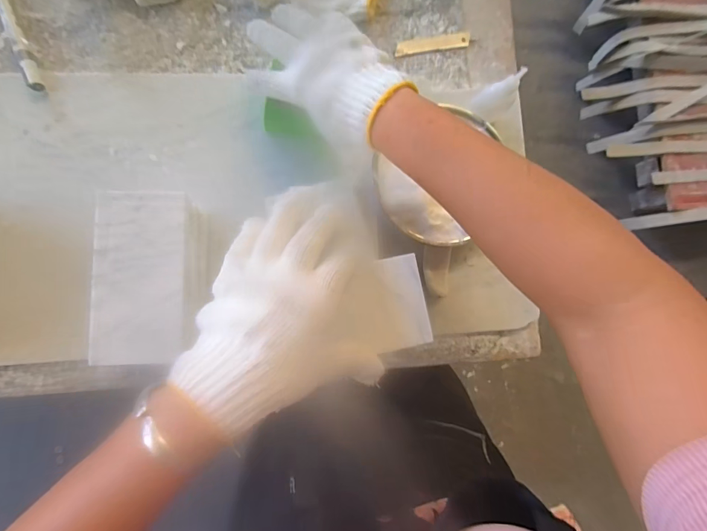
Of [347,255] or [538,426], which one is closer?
[347,255]

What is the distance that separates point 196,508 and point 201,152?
439 millimetres

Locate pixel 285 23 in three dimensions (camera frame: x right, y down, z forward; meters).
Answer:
(-0.064, -0.227, 0.353)

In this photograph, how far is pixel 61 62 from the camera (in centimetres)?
41.7

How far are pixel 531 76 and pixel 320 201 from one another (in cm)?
130.4

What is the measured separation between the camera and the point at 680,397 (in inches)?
7.82

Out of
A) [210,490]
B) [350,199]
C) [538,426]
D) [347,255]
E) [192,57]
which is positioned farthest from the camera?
[210,490]

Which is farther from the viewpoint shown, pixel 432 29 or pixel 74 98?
pixel 432 29

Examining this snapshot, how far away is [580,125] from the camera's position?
134.9 centimetres

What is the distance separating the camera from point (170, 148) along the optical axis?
0.42 metres

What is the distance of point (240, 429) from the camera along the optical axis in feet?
0.73

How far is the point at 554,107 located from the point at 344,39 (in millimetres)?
1282

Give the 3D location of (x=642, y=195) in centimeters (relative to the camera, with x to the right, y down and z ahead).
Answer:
(103.5, -25.1, 134.2)

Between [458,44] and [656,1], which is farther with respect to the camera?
[656,1]

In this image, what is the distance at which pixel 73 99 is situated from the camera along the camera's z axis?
400 mm

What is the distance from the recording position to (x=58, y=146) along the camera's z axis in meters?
0.40

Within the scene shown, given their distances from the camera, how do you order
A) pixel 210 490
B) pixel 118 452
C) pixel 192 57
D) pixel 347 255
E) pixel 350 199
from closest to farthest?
pixel 118 452 → pixel 347 255 → pixel 350 199 → pixel 192 57 → pixel 210 490

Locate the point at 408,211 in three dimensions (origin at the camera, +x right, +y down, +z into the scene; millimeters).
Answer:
(56, -55, 381)

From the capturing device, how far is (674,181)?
1.22m

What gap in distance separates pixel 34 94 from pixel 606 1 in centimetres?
157.7

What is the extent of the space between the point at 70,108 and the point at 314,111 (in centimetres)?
28.0

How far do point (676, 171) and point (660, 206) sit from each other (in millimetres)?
120

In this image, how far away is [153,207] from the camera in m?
0.34
